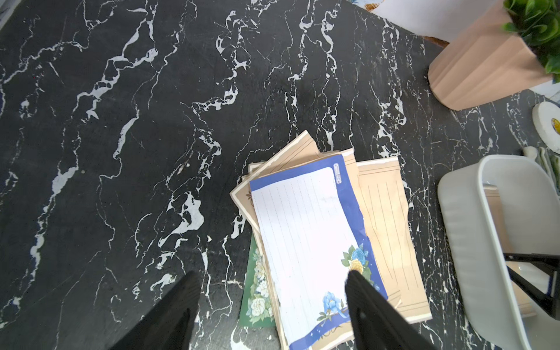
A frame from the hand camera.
Robot self-check: advance 8 inches in gripper direction; still short of the stationery paper at pixel (310,216)? True or false?
=> false
which way to nudge the arm for the stationery paper at pixel (310,216), left or right
=> right
